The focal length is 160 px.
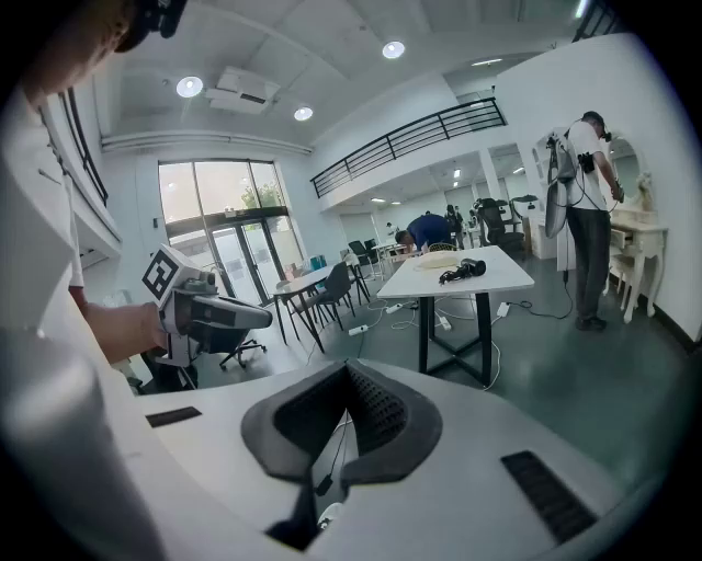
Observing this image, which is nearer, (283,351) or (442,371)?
(442,371)

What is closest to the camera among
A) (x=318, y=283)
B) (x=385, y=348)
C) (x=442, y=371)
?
(x=442, y=371)

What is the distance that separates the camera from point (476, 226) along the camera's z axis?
3564 millimetres

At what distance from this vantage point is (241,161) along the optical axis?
12.825ft

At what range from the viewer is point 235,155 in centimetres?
359.9

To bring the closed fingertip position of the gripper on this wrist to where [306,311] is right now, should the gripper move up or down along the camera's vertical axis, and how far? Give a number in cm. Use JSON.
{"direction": "down", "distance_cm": 30.6}

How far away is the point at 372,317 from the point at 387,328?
1.238ft

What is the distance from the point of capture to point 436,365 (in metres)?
1.05

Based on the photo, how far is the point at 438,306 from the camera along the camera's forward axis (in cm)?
190.6

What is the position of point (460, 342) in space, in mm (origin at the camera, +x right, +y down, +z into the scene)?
(968, 564, 1229)

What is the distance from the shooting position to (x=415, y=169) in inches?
152.16

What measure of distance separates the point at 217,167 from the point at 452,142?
6286 mm

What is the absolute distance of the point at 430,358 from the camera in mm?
1191

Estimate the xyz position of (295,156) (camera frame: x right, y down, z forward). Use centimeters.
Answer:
(-197.6, -453.8, 520.6)

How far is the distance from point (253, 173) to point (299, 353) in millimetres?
5410

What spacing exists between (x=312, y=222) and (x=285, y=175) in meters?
1.88

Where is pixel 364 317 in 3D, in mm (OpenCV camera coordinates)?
(220, 544, 2236)

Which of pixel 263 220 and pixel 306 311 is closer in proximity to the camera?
pixel 306 311

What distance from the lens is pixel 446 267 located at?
2.964 feet

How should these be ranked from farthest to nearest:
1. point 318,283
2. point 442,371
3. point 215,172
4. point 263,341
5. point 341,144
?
point 341,144 > point 215,172 > point 263,341 > point 318,283 > point 442,371

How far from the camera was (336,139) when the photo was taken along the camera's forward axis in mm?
4758

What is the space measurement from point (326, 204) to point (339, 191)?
2.420 ft

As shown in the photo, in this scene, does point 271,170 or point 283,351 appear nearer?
point 283,351

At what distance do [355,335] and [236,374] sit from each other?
5.153 ft

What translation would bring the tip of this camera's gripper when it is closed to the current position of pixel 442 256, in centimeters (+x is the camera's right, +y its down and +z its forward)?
(59.4, -18.3, 84.5)

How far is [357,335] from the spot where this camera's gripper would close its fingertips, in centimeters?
186.3

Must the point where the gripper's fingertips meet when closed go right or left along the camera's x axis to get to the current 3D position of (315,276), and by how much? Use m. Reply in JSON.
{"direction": "left", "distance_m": 0.424}
